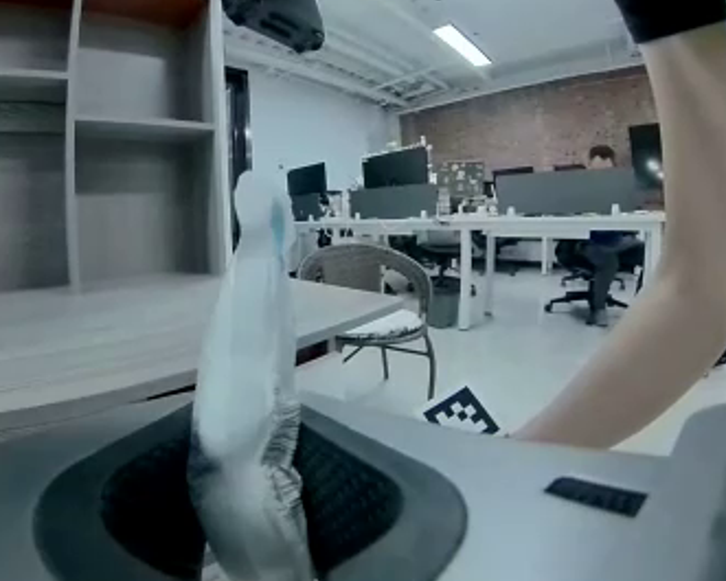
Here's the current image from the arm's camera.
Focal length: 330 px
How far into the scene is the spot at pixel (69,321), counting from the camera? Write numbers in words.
twenty-six centimetres
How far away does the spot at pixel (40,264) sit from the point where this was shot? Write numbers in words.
thirty-eight centimetres
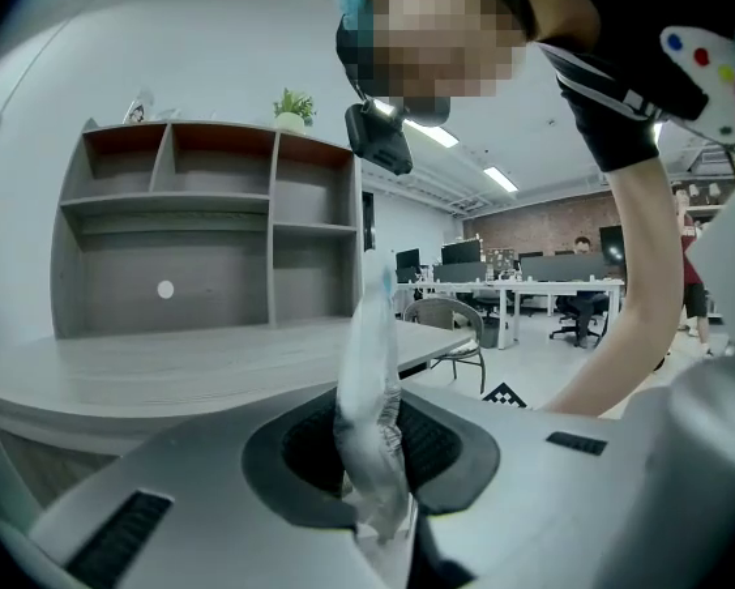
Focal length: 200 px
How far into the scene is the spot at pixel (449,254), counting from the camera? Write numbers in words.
two hundred sixty-five centimetres
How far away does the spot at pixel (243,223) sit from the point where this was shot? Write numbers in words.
fifty centimetres
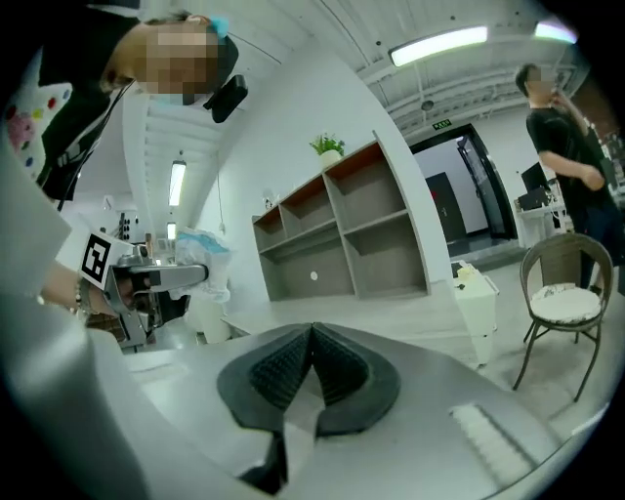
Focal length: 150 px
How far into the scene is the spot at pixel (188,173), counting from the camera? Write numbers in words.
two hundred centimetres
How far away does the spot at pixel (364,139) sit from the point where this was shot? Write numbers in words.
fifty-seven centimetres
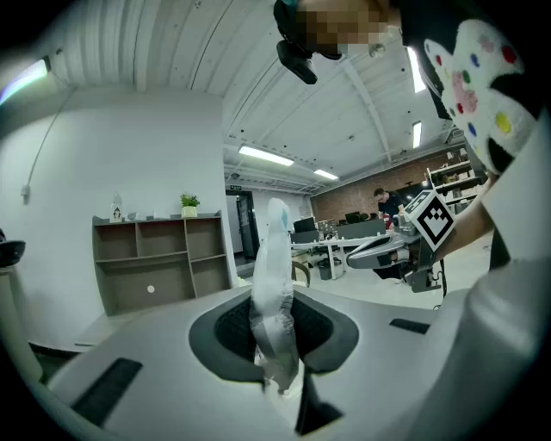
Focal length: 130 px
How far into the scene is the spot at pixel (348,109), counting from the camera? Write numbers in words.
one hundred seventy-nine centimetres
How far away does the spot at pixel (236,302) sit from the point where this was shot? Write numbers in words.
seven centimetres
